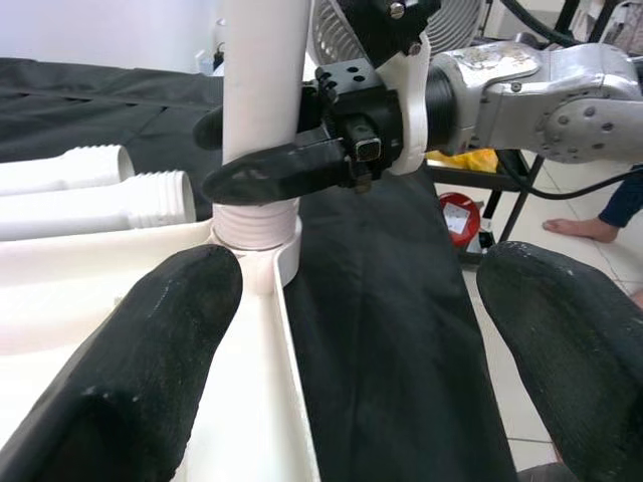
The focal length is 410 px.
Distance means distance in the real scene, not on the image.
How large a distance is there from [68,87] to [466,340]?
55.2cm

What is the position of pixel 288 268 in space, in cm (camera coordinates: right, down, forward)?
(-2.5, 1.8, 26.4)

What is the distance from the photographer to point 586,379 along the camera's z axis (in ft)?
0.212

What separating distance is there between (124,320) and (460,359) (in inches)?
8.01

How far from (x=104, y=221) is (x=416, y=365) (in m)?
0.223

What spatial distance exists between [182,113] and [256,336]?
1.147 ft

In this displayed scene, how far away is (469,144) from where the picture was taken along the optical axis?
240mm

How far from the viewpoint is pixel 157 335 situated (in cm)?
6.4

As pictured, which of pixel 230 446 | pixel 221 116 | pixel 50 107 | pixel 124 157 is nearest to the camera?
pixel 230 446

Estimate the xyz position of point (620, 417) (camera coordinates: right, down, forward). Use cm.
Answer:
(4.3, 2.6, 5.9)

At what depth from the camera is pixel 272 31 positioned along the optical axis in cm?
18.1

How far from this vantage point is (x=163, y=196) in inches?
10.81

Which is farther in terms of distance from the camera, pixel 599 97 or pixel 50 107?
pixel 50 107

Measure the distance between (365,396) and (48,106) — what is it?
484 millimetres

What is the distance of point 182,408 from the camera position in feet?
0.224

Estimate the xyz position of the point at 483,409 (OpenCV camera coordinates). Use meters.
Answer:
(0.079, 0.086, 0.205)

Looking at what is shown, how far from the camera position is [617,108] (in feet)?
0.685

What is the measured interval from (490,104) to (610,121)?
0.061 metres

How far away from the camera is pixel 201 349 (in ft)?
0.252

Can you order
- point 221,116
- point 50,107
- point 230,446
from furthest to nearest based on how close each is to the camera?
point 50,107
point 221,116
point 230,446

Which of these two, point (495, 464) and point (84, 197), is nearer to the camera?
point (495, 464)

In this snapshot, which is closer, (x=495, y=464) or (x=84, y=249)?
(x=495, y=464)

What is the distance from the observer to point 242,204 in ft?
0.728
